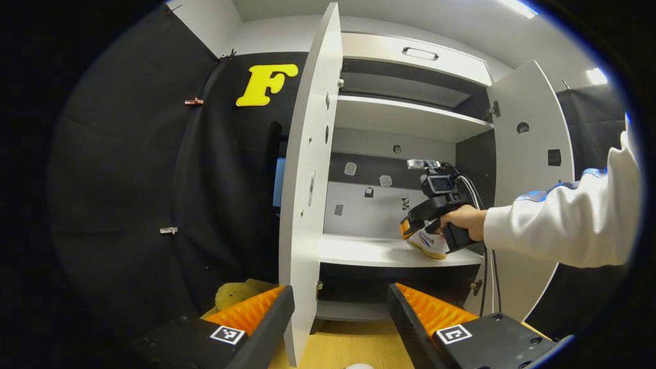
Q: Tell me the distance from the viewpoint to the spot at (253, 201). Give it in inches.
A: Around 31.5 in
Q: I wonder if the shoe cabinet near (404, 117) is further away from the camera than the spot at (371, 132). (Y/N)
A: N
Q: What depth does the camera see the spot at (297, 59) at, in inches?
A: Around 32.6 in
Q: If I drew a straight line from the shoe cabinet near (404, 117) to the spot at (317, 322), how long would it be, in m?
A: Around 0.730 m
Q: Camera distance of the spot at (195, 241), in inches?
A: Around 30.8 in
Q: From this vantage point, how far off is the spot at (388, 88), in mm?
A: Around 626 mm
